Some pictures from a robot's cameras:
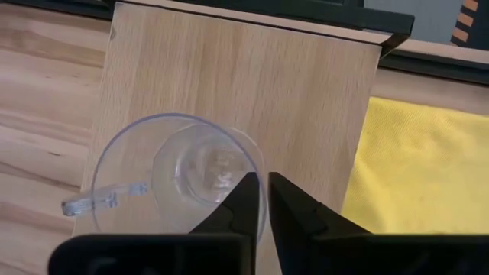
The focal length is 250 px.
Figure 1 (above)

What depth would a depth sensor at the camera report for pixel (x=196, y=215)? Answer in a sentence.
Along the camera's viewing axis, pixel (x=196, y=215) is 18.6 centimetres out.
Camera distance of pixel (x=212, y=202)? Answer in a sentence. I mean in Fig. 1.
The distance between the lens and pixel (x=212, y=202) is 18.4 centimetres.
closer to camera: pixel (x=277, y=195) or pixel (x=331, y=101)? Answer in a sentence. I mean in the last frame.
Of pixel (x=277, y=195) and pixel (x=331, y=101), the one in front from the camera's view is pixel (x=277, y=195).
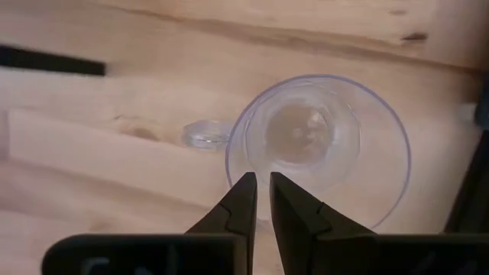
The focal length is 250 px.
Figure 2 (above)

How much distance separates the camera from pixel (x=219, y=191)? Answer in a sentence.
The image puts pixel (x=219, y=191) at a depth of 19.5 centimetres.
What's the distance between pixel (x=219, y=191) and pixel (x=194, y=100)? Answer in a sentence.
The straight-line distance between pixel (x=219, y=191) and pixel (x=194, y=100) is 7.3 centimetres.
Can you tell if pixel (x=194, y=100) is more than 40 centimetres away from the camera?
no
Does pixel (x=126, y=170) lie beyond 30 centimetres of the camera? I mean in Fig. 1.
no
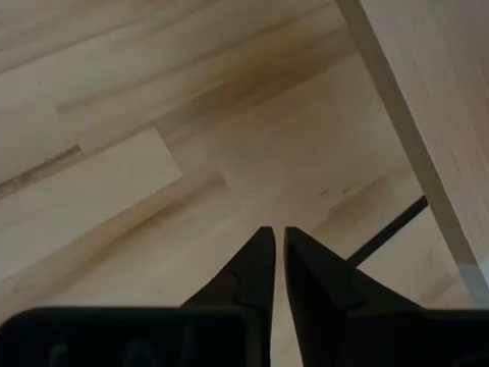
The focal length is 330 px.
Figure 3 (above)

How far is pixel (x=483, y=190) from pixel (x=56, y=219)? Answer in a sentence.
A string stretched from pixel (x=483, y=190) to pixel (x=56, y=219) would measure 24.3 centimetres.
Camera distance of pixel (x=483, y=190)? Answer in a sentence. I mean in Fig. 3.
Pixel (x=483, y=190) appears at a camera distance of 14.4 centimetres.
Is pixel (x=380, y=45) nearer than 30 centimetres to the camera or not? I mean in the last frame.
yes
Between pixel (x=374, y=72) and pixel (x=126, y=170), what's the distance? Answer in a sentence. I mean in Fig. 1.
Pixel (x=374, y=72) and pixel (x=126, y=170) sit about 19.8 centimetres from each other.
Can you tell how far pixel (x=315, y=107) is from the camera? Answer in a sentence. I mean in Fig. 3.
The camera depth at pixel (x=315, y=107) is 28.8 centimetres.
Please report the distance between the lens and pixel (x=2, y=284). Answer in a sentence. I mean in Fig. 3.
The distance from the camera to pixel (x=2, y=284) is 20.7 centimetres.
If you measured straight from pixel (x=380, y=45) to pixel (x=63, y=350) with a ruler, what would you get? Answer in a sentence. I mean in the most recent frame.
The estimated distance from pixel (x=63, y=350) to pixel (x=380, y=45) is 13.9 centimetres.
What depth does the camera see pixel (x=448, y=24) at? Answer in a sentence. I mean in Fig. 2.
Pixel (x=448, y=24) has a depth from the camera of 15.7 centimetres.
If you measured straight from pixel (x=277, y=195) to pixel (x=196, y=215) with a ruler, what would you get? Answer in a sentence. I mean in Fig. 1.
The distance from pixel (x=277, y=195) to pixel (x=196, y=215) is 11.4 centimetres.
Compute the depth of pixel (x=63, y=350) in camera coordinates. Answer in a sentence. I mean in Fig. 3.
Measured from the camera, pixel (x=63, y=350) is 3.6 centimetres away.
